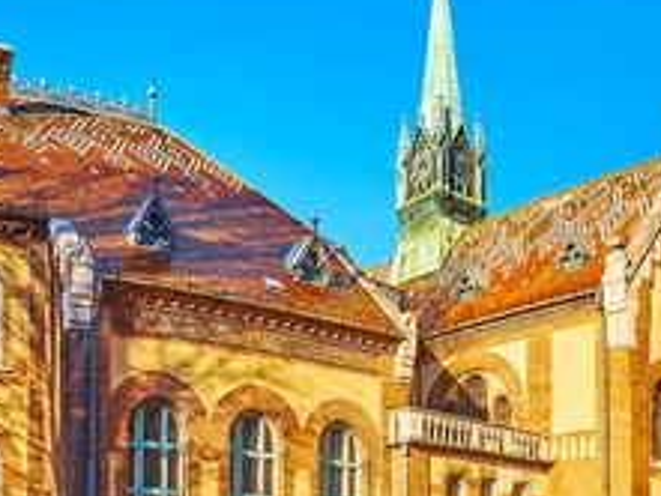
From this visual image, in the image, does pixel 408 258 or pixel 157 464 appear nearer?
pixel 157 464

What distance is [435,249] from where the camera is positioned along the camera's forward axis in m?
53.1

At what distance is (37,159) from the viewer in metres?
35.7

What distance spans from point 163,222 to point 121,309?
10.6ft

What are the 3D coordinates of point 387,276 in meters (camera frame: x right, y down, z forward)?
(2.18, 1.09, 56.26)

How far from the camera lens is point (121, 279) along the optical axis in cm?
3138

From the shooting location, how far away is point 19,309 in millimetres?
31669

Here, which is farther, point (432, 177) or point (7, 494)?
point (432, 177)

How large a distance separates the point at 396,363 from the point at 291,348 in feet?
12.0

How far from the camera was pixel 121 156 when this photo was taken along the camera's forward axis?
38.6 meters

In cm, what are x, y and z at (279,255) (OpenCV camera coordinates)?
(-128, 20, 3757)

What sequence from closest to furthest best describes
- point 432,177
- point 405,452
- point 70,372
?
point 70,372 < point 405,452 < point 432,177

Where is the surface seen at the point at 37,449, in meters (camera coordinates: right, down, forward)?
(-6.15, 4.25, 31.09)

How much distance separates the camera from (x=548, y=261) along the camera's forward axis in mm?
42726

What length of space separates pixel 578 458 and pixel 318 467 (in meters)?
7.80

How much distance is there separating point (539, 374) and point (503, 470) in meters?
3.20

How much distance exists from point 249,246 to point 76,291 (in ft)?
24.0

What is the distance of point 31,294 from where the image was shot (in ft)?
105

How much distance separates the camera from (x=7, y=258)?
31.9 metres

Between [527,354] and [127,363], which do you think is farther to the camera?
[527,354]

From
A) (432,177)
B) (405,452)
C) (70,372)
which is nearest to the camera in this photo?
(70,372)

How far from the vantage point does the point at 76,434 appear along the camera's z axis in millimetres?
30396

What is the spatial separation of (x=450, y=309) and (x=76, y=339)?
16.7m
